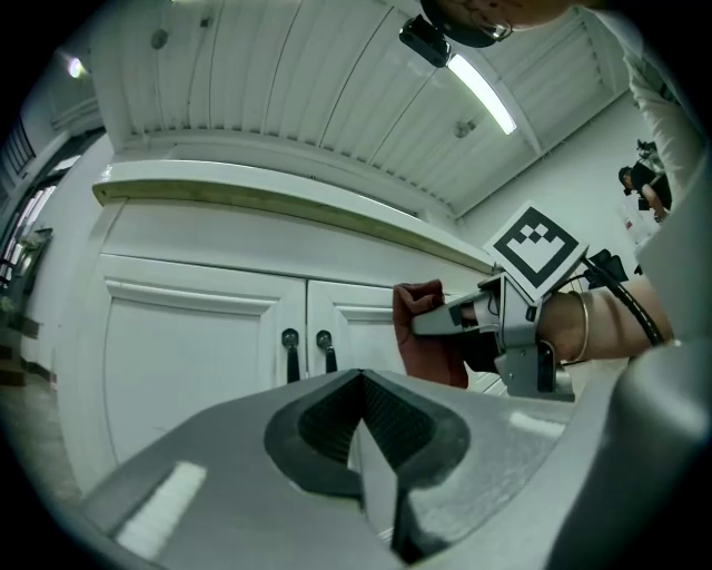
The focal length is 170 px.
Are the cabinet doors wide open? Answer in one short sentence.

No, the cabinet doors are closed.

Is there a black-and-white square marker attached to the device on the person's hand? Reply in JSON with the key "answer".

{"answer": "yes"}

What's the camera depth reading for point (485, 237)?

2.317 metres

So how far away from us is point (381, 148) in this picture?

1.801 metres

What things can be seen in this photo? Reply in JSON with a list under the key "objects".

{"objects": ["white cabinet", "dark handles", "gripper", "patterned square marker", "reddish cloth", "ceiling light", "person's arm", "bracelet", "black cable"]}

How much distance separates the camera from the cloth at (432, 362)?

0.182 metres

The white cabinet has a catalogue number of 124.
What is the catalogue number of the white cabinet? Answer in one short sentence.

The white cabinet's catalogue number is 124.

